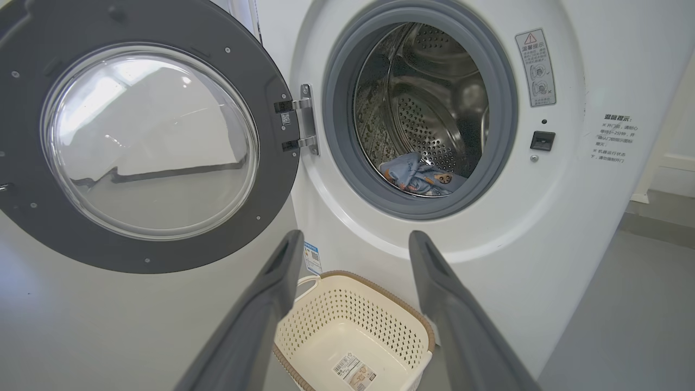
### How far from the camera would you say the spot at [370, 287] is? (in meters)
0.544

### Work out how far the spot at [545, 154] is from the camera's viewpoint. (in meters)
0.294

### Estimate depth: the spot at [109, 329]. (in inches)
25.4

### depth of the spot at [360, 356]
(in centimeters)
53.1

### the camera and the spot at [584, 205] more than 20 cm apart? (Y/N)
Y

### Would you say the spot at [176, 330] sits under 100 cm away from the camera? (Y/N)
Y

